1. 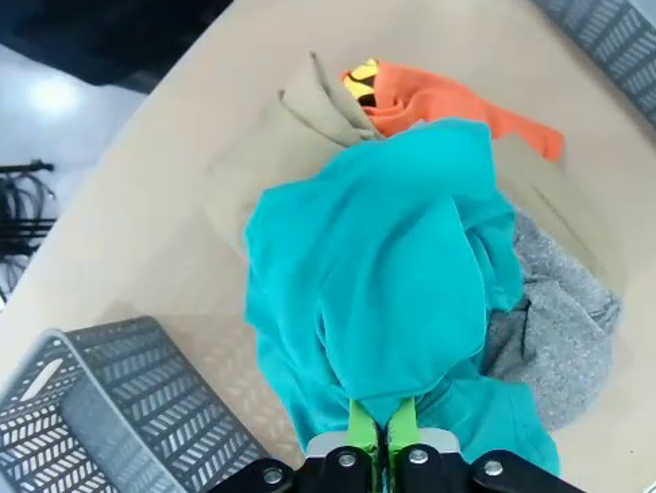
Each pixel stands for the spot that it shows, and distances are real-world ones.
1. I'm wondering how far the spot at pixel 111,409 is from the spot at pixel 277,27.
About 41.6 cm apart.
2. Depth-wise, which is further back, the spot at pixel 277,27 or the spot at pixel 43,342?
My answer is the spot at pixel 277,27.
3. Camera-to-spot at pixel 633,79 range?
About 29.4 cm from the camera.
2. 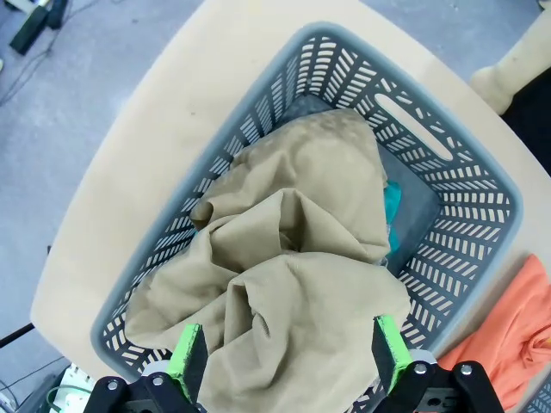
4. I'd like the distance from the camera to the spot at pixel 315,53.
About 21.5 cm.
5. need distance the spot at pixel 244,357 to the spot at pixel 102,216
That's roughly 25.3 cm.
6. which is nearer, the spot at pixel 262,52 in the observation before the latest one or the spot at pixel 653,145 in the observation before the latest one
The spot at pixel 653,145 in the observation before the latest one is closer.
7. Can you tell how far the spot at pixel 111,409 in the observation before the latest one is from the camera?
Looks like 47.0 cm.
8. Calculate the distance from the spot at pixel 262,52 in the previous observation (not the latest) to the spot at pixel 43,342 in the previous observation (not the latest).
They're about 30.0 cm apart.
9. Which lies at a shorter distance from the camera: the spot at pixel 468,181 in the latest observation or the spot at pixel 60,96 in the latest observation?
Pretty sure it's the spot at pixel 468,181 in the latest observation.
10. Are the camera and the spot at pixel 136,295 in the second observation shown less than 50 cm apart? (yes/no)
yes
